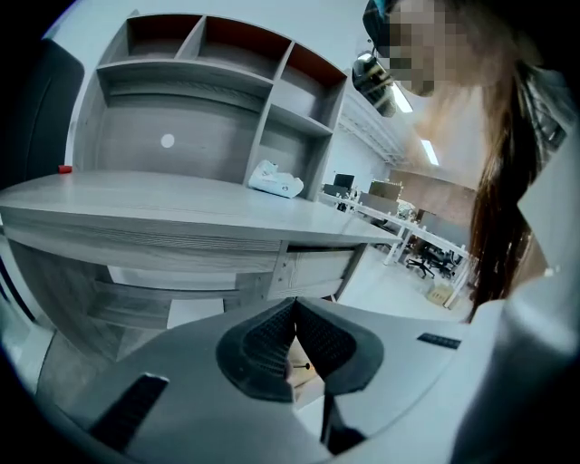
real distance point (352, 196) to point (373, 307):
2357mm
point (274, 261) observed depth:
194mm
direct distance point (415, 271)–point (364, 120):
3525mm
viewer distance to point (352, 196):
2802mm
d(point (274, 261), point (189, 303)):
484mm
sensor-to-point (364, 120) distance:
2585mm
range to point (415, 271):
1956mm
